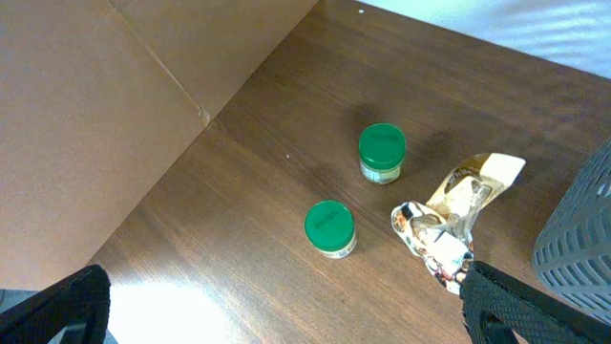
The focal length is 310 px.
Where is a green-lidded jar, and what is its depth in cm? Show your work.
Position in the image: (329, 223)
Opposite edges: (311, 243), (352, 216)
Span in the image = √((352 - 311)² + (243 - 216)²) = 49 px
True span ≈ 6.4 cm
Distance from the camera = focal length · true span / span in the image = 310 · 6.4 / 49 = 40.5 cm
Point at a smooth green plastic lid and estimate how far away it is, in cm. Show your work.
Position in the image: (383, 139)
Opposite edges: (359, 146), (405, 146)
Span in the image = 405 - 359 = 46 px
True span ≈ 6.4 cm
Distance from the camera = focal length · true span / span in the image = 310 · 6.4 / 46 = 43.1 cm
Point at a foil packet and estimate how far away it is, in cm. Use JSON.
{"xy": [431, 225], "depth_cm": 40.6}
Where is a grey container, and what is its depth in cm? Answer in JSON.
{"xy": [571, 254], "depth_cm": 29.7}
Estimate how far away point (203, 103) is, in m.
0.60
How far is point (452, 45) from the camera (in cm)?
59.1
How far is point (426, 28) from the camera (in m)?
0.62
